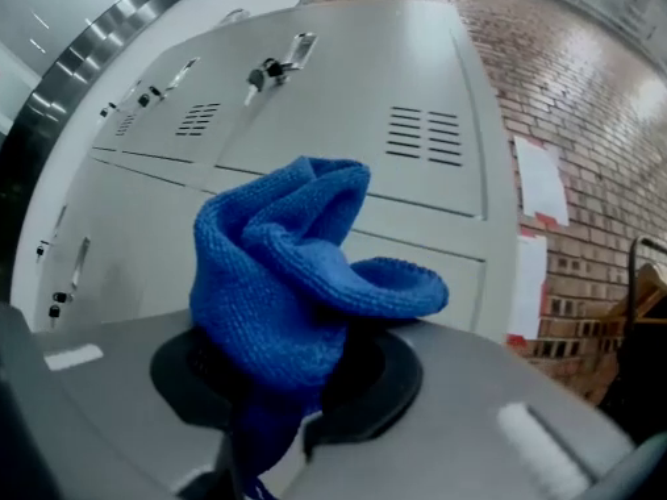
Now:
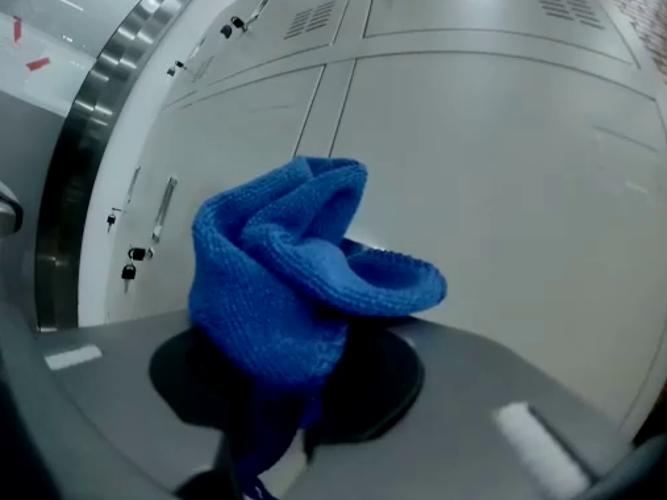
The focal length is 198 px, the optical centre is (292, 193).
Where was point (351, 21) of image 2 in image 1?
[217, 140]
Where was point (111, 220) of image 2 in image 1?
[39, 252]
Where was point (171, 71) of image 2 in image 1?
[104, 112]
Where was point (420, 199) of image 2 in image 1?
hidden
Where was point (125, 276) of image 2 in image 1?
[52, 315]
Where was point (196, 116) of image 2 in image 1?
[109, 183]
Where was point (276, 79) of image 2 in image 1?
[158, 182]
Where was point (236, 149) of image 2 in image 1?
[125, 237]
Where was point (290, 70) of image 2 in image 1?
[167, 177]
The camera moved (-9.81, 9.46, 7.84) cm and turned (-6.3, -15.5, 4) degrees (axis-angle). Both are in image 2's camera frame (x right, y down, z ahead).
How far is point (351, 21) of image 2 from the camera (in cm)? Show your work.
In image 1: (217, 140)
Lens distortion: too large to triangulate
Estimated depth ≈ 17.0 cm
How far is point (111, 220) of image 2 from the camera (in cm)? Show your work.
In image 1: (39, 252)
Lens distortion: too large to triangulate
Estimated depth ≈ 43.2 cm
